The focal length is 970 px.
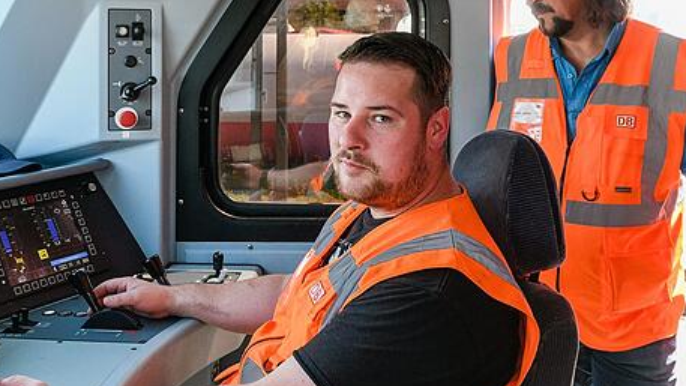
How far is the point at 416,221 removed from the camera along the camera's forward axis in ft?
5.09

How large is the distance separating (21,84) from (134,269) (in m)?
0.69

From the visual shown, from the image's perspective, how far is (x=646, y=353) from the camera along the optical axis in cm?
238

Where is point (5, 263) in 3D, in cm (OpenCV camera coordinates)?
(-86, 18, 242)

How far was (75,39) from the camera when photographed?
3016 millimetres

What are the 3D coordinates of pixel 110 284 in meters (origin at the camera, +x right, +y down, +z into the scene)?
(-0.58, 0.23, 2.40)

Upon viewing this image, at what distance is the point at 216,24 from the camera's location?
10.1 feet

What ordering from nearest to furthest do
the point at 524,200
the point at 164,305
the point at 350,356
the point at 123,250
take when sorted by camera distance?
1. the point at 350,356
2. the point at 524,200
3. the point at 164,305
4. the point at 123,250

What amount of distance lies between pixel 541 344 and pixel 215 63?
185 cm

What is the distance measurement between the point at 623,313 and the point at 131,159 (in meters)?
1.57

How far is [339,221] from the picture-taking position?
187 cm

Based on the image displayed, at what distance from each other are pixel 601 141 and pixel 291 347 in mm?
1111

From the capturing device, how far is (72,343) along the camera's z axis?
2.16 m

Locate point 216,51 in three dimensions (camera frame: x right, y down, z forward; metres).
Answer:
(-0.41, -0.45, 3.09)

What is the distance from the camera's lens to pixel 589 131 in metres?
2.42

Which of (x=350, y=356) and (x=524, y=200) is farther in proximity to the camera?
(x=524, y=200)

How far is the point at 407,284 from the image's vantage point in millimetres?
1420

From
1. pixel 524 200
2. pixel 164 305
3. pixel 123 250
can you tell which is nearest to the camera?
pixel 524 200

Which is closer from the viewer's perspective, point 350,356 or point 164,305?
point 350,356

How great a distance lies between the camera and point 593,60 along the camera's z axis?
2464 mm

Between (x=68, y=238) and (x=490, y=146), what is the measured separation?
149 cm

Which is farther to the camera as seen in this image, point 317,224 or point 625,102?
point 317,224

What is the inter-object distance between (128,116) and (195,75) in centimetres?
26
